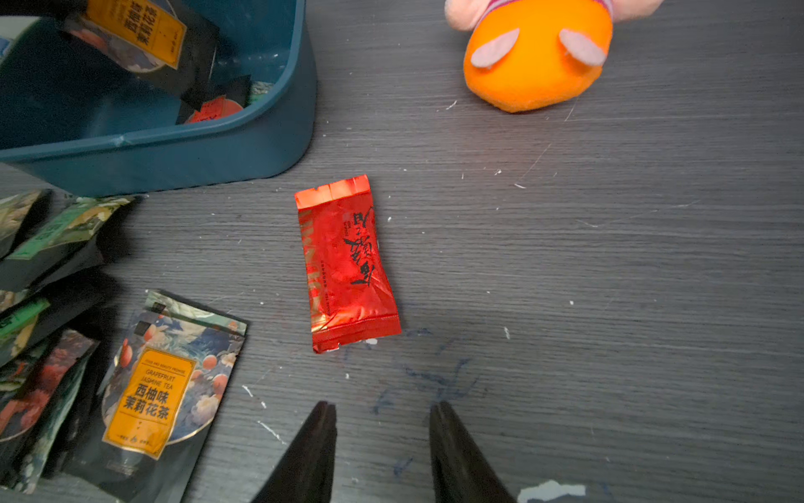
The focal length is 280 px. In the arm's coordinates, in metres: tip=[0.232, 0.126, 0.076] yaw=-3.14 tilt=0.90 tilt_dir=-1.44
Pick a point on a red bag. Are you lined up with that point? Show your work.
Red bag: at (345, 262)
Going straight down, the gripper lands at: (409, 404)
Gap right in the picture ≈ -0.039 m
Gap up in the picture ≈ 0.075 m
Picture right, in the arm's axes = (cos(yaw), sin(yaw)) = (cos(-3.14), sin(-3.14)) = (-1.000, -0.002)
Picture up, in the arm's axes = (-sin(yaw), cos(yaw)) = (0.002, -1.000)
Move = gap right × picture right + gap up × picture up = -0.039 × (-1.000, -0.002) + 0.075 × (0.002, -1.000) = (0.039, -0.075) m
Goal = tip + move = (0.232, 0.126) + (0.039, -0.075) = (0.271, 0.051) m
Distance to move = √(0.039² + (-0.075)²) = 0.085 m
Lined up (within 0.02 m)? 0.085 ≥ 0.02, so no
